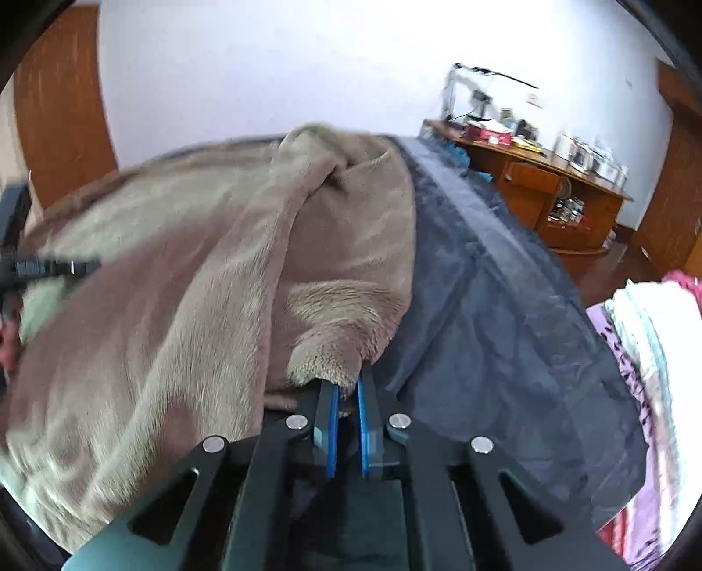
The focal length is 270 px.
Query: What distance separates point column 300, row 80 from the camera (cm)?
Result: ~115.7 centimeters
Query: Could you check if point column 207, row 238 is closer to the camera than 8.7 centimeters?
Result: no
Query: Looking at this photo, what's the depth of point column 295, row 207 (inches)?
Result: ~7.9 inches
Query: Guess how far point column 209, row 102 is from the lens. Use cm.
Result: ~116.3 centimeters
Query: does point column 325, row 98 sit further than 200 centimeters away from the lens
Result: no
